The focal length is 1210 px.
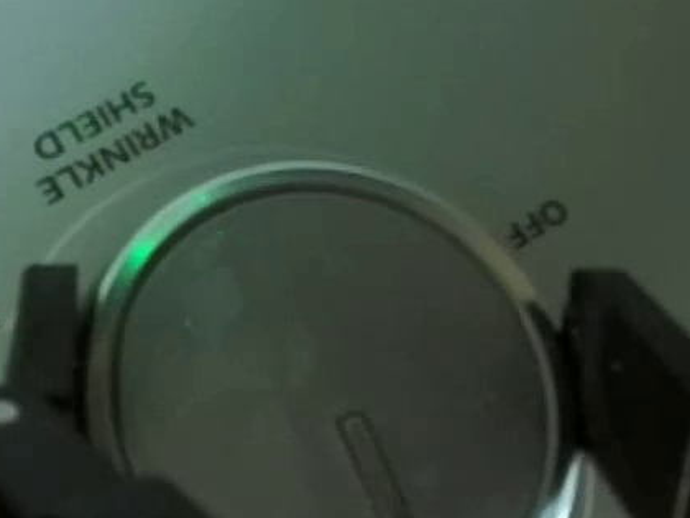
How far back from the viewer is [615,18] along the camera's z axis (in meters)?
0.208

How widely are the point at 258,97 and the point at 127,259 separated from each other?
4.7cm

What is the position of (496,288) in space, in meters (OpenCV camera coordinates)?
(0.019, 0.004, 0.167)

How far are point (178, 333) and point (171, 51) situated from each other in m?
0.058

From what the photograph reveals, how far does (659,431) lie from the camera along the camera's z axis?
5.81 inches

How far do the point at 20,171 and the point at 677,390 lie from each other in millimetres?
97

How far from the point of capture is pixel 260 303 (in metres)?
0.157

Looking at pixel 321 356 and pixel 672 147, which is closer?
pixel 321 356

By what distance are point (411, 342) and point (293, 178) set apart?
0.027m

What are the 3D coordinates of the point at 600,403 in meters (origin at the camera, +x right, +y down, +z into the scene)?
(0.031, 0.018, 0.162)

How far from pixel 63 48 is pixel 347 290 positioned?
0.065m

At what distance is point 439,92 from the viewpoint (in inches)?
7.80

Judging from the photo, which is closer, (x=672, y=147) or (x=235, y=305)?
(x=235, y=305)

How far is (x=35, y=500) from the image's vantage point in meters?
0.099

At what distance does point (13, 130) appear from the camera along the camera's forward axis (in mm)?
183

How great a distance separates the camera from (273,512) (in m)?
0.149

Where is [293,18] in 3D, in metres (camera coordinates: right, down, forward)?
(-0.009, -0.039, 0.198)

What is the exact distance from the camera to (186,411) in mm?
150

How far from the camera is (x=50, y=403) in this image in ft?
0.404

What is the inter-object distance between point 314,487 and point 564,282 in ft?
0.195
